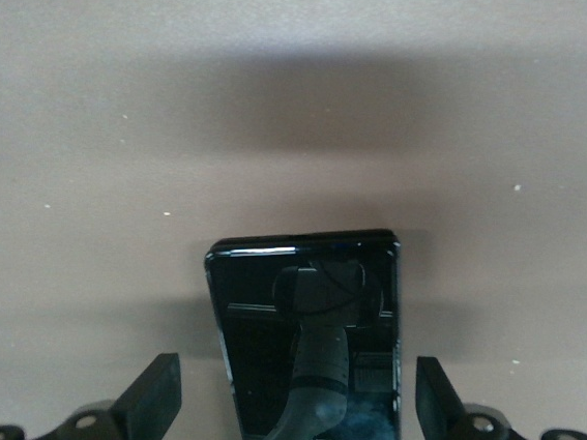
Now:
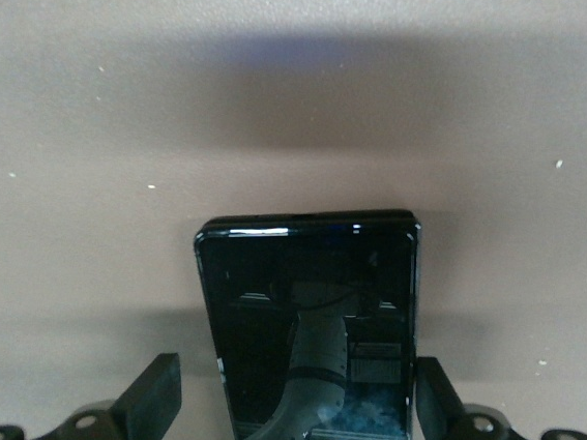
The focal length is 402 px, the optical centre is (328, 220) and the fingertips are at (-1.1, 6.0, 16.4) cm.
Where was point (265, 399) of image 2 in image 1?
[270, 399]
